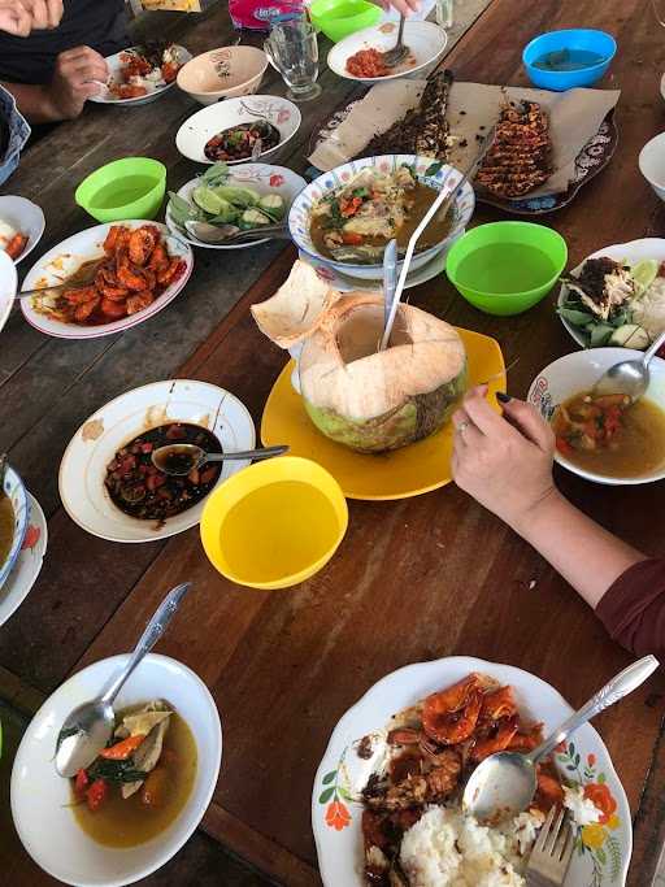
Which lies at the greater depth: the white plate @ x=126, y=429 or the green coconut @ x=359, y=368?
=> the white plate
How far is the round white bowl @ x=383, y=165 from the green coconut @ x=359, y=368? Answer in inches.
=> 15.8 in
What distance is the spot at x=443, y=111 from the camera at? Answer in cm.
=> 121.2 cm
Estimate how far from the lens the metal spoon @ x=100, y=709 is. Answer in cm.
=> 74.8 cm
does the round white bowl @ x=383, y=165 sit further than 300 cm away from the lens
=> nope
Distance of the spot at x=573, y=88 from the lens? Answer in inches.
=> 46.5 in
